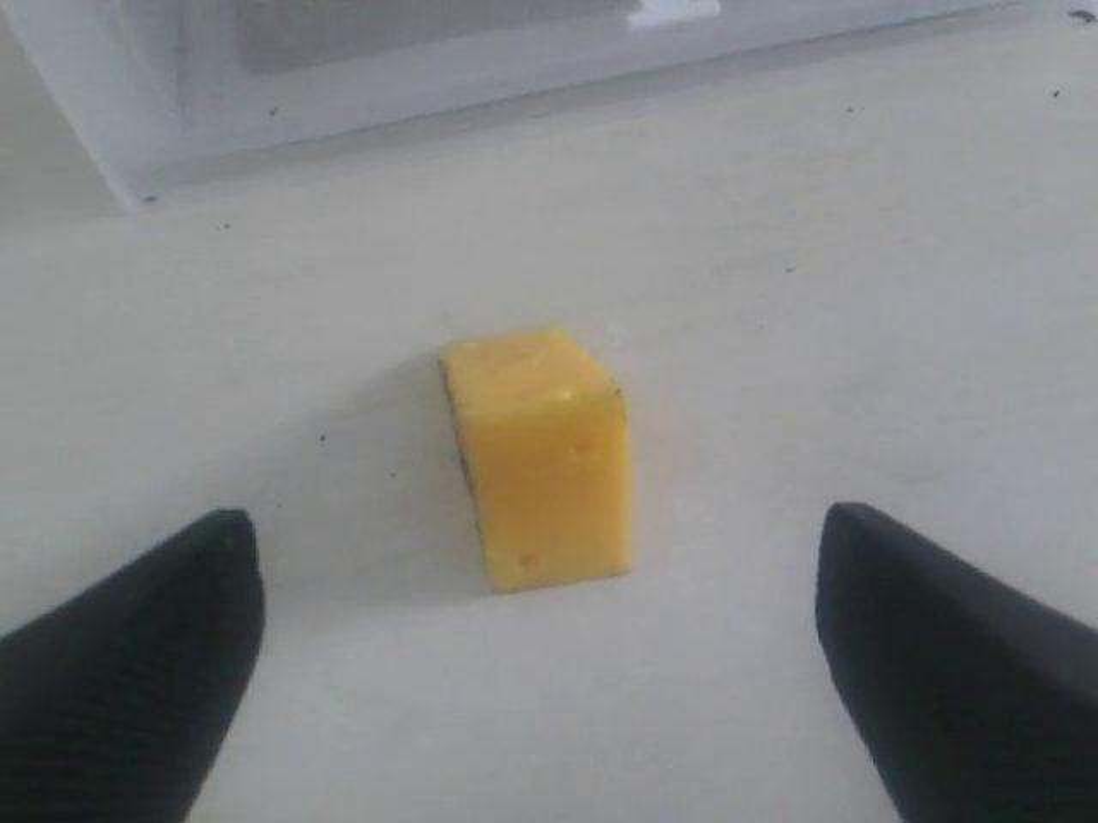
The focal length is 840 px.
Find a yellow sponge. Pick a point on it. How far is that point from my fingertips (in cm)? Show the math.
Where the fingertips would meet: pixel (557, 598), depth ≈ 12.0 cm
Yellow sponge: pixel (536, 453), depth ≈ 15.8 cm
Forward = object depth − fingertip depth = 15.8 − 12.0 = 3.8 cm
Right of the fingertips ≈ -0.3 cm
Down from the fingertips ≈ -1.7 cm
Distance = √(forward² + right² + down²) = √(3.8² + (-0.3)² + (-1.7)²) = 4.2 cm
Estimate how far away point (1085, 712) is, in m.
0.07
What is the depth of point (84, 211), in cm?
26.6
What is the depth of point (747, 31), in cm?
27.4
